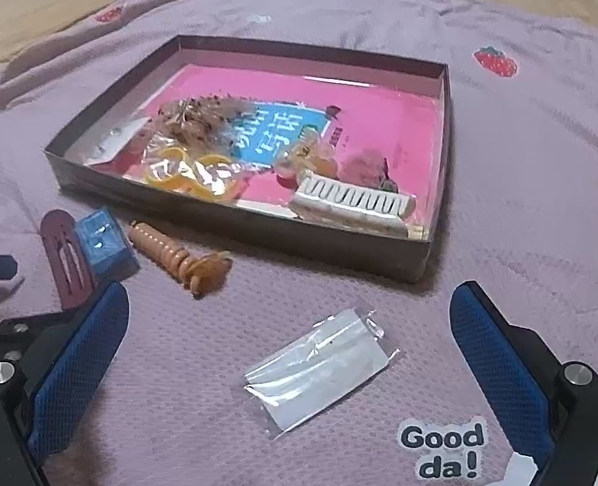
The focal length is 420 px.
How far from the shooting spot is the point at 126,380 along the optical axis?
0.222 metres

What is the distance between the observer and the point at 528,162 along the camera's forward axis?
0.314 metres

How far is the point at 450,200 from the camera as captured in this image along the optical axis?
11.63 inches

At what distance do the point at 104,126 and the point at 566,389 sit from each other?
399mm

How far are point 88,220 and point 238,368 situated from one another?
0.485ft

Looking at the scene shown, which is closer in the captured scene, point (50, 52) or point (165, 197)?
point (165, 197)

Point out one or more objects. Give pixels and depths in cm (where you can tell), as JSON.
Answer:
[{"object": "clear plastic packet", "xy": [320, 368]}, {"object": "pink floor", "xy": [408, 131], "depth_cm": 35.1}, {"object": "cream comb clip", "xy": [354, 205], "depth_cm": 24.9}, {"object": "mauve knitted blanket", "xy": [565, 160], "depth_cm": 31.1}]

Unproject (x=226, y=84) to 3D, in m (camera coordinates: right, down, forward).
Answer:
(-0.076, -0.164, 0.410)

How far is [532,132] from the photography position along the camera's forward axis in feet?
1.107

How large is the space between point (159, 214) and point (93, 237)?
2.02 inches

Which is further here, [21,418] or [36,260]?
[36,260]

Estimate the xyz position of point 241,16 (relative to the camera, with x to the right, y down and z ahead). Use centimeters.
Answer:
(-7.9, -30.6, 50.7)

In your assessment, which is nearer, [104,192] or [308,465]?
[308,465]

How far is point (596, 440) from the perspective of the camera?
5.6 cm

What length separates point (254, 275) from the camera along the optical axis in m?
0.265

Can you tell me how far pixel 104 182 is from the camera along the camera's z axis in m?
0.284

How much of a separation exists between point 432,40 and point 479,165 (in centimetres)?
23.3

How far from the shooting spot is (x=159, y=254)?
0.266m
